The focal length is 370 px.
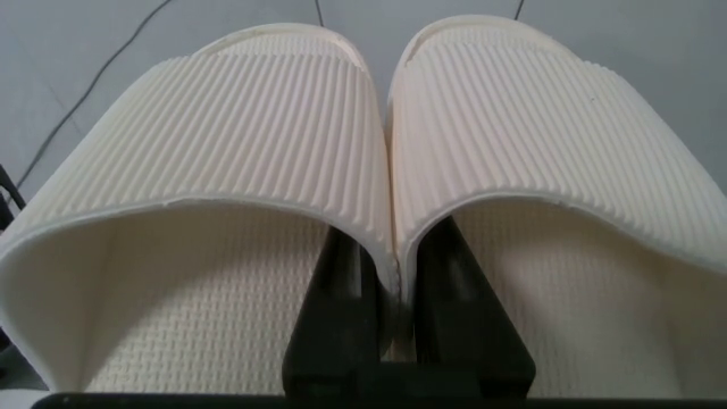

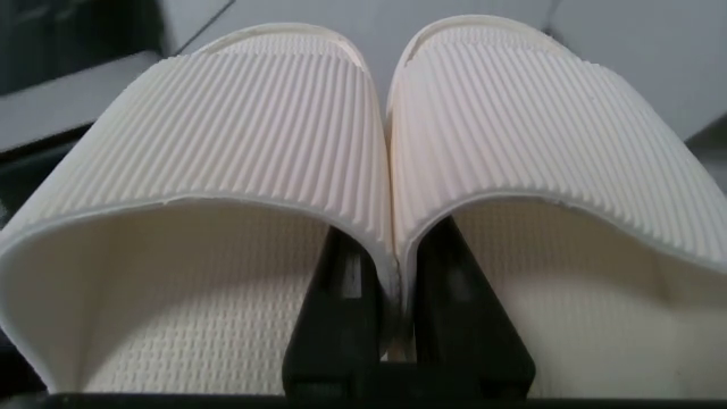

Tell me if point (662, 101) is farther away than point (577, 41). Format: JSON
{"value": false}
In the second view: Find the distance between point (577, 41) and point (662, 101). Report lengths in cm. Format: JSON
{"value_cm": 10}
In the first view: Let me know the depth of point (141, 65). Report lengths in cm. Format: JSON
{"value_cm": 74}
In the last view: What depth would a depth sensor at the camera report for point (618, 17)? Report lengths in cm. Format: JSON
{"value_cm": 28}
